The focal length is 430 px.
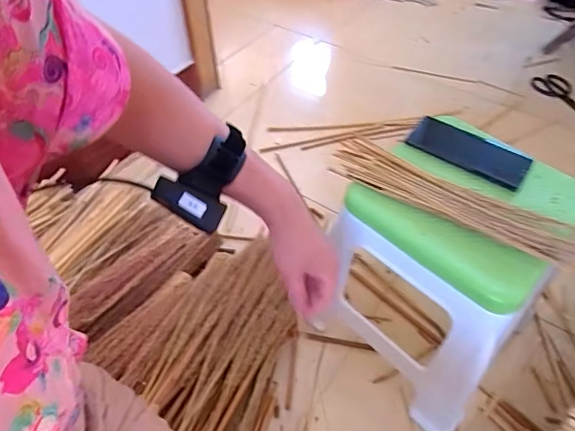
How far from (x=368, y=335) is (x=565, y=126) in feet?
2.86

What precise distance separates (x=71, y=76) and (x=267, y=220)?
0.26 meters

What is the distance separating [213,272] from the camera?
0.81 meters

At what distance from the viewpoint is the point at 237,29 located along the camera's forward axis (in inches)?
66.18

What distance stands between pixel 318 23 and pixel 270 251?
4.962ft

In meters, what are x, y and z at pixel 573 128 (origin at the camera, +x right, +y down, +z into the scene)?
(0.748, -0.229, 1.118)

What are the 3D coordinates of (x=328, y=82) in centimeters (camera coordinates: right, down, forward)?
(14.1, -45.2, 147.0)

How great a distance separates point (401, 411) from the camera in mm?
686

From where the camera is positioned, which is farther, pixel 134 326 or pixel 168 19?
pixel 168 19

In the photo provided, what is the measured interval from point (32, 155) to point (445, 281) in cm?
41.8

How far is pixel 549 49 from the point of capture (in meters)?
1.43

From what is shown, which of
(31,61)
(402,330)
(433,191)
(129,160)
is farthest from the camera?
(129,160)

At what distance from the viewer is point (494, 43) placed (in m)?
1.53

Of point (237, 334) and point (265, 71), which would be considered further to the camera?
point (265, 71)

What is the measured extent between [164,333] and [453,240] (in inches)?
19.18

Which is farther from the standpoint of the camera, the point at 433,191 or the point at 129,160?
the point at 129,160

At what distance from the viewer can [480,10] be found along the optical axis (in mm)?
1589

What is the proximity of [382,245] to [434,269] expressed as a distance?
0.07 metres

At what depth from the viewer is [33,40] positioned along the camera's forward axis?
19.7cm

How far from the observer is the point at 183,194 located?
40.3cm

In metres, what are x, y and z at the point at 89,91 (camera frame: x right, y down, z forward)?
(-0.106, -0.066, 0.234)

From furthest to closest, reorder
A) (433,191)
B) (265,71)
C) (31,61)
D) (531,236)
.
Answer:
(265,71) → (433,191) → (531,236) → (31,61)

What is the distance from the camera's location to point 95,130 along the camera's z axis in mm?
253
